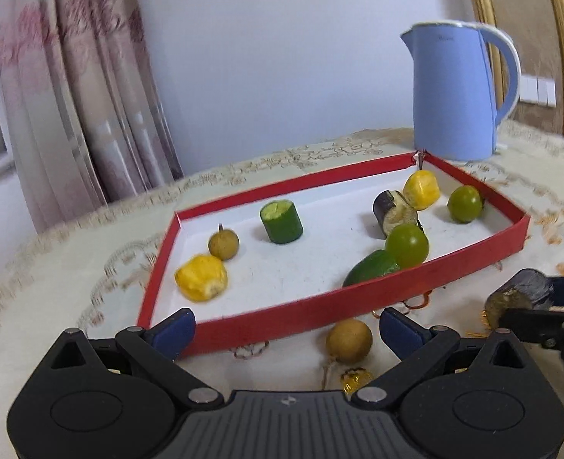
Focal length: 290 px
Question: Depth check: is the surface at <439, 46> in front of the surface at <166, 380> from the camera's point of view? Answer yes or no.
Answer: No.

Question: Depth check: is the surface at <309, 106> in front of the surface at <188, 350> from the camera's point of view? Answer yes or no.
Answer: No.

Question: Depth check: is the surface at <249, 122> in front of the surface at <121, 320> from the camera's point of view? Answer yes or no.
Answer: No.

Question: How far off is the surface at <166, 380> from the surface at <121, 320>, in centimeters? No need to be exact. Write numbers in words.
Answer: Twenty-one centimetres.

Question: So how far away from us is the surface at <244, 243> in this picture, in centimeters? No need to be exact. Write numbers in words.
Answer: Twenty-nine centimetres.

